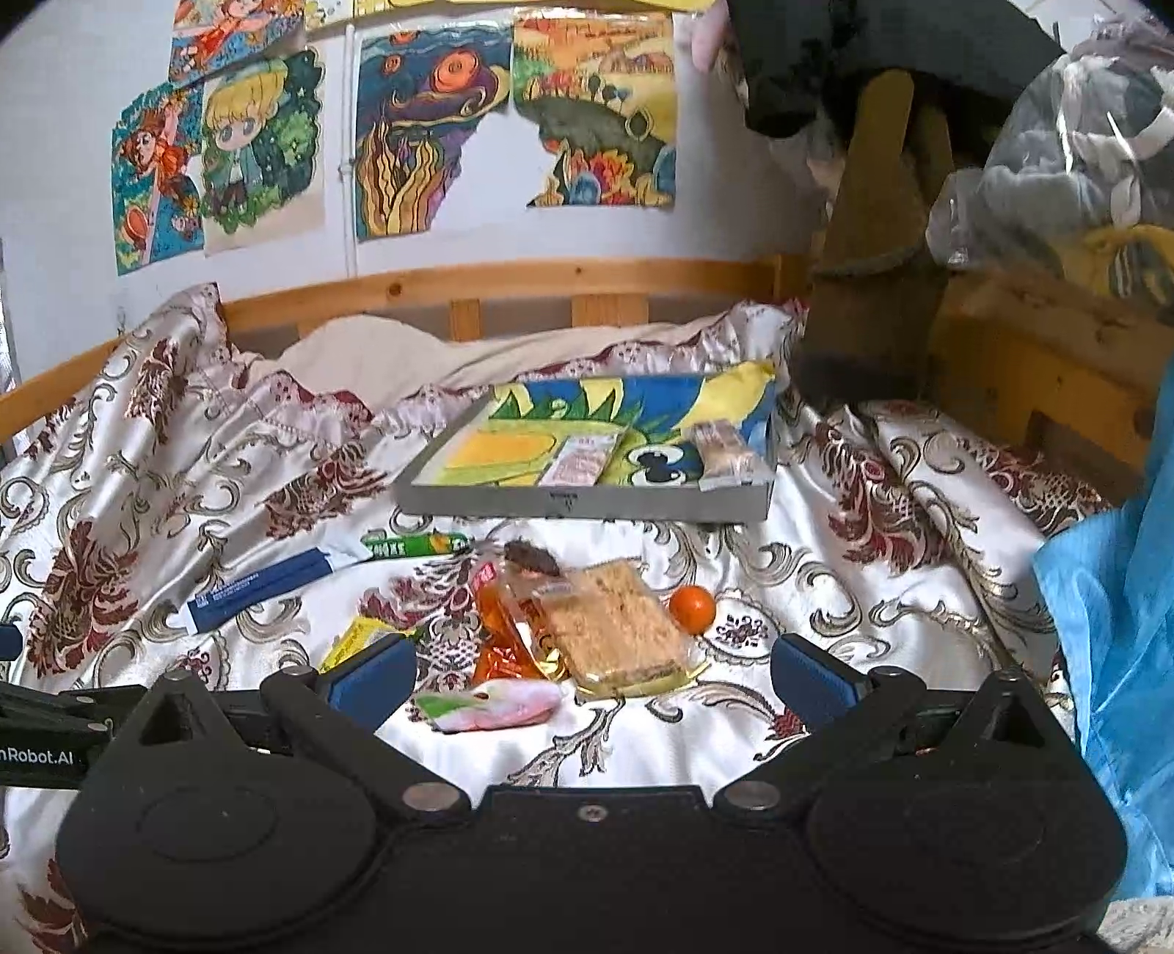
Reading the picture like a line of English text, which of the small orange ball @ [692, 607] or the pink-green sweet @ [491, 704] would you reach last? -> the small orange ball
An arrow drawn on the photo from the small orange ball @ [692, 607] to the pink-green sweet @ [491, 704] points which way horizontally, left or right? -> left
